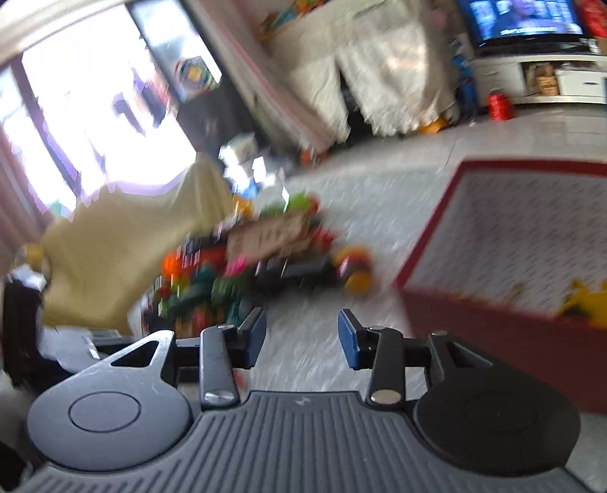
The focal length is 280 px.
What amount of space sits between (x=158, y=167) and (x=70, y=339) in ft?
7.85

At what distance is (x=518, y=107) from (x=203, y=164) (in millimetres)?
2090

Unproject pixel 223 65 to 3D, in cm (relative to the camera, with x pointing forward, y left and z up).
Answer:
(214.3, 73.7, 168.5)

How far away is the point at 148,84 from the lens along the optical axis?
2042 millimetres

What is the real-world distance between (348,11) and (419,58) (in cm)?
68.6

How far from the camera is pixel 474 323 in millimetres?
138

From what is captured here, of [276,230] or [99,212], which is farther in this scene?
[99,212]

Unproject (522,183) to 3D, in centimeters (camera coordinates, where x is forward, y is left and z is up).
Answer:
(21.1, -21.3, 6.4)

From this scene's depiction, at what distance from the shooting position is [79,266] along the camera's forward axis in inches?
41.51

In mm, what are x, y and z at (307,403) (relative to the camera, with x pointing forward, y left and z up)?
(55, -1, -33)

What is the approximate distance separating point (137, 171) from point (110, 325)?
1939 millimetres

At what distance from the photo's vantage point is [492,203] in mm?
254

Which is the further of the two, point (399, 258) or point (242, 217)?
point (242, 217)

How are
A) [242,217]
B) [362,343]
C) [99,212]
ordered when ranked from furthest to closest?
[99,212] → [242,217] → [362,343]

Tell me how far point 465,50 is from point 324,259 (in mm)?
1951

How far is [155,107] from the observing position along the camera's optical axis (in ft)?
7.01

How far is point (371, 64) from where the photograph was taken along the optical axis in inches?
61.48

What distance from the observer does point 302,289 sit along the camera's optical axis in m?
0.39

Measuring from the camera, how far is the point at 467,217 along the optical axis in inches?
9.95

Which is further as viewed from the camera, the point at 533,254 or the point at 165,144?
the point at 165,144

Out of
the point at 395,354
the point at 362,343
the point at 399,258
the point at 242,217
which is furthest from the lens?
the point at 242,217

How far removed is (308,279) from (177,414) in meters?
0.31

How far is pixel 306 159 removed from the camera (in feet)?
7.43
